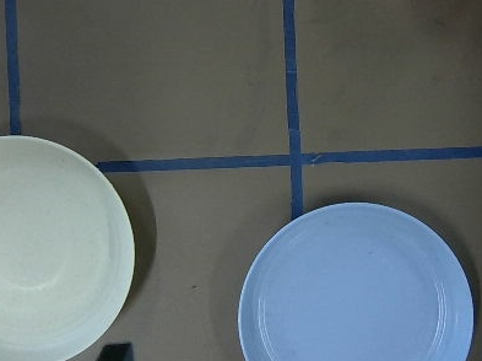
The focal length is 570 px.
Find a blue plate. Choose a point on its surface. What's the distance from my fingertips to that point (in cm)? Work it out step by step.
Where the fingertips would meet: at (304, 353), depth ≈ 16.0 cm
Blue plate: at (356, 316), depth ≈ 50.6 cm
Ahead = object depth − fingertip depth = 50.6 − 16.0 = 34.6 cm
Right of the fingertips ≈ 7.1 cm
Down from the fingertips ≈ 9.2 cm
Distance = √(ahead² + right² + down²) = √(34.6² + 7.1² + 9.2²) = 36.5 cm
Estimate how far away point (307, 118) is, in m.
0.503
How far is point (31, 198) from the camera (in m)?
0.500
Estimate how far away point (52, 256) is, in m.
0.502
